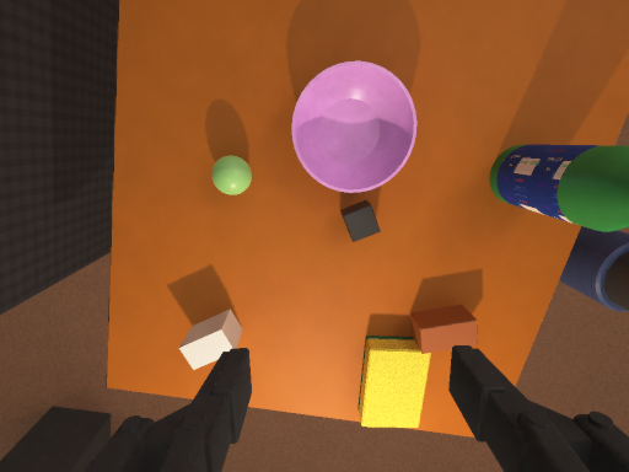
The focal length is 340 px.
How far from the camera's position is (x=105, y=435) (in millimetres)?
1247

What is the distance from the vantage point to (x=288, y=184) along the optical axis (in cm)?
37.0

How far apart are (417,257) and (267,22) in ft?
0.965

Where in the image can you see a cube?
[360,220]

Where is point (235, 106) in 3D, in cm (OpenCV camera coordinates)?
(-8.1, -13.3, 34.7)

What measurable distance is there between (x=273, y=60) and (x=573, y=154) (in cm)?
28.0

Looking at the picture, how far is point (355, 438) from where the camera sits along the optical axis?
1332 millimetres

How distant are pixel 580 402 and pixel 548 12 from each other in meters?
1.541

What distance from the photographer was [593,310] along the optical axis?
1.206 metres

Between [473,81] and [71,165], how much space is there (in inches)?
27.80

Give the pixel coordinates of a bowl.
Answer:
(354, 127)

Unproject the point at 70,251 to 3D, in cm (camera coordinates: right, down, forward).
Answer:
(-50.5, 3.2, 69.7)

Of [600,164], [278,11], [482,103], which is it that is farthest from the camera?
[482,103]

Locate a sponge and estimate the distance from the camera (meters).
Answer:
[392,382], 0.407 meters

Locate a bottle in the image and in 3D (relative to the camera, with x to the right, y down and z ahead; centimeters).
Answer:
[566, 182], at (19.7, -4.2, 26.3)

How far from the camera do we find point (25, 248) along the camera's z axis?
0.575 meters

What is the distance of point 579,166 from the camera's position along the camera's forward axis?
25.7 cm

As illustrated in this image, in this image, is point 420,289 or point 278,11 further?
point 420,289

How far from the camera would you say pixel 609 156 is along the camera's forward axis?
244 mm

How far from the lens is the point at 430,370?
44.0cm

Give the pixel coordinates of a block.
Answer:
(210, 339)

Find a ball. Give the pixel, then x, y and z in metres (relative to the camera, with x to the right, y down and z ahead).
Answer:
[231,175], at (-0.080, -0.059, 0.326)

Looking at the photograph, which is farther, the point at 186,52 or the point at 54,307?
the point at 54,307
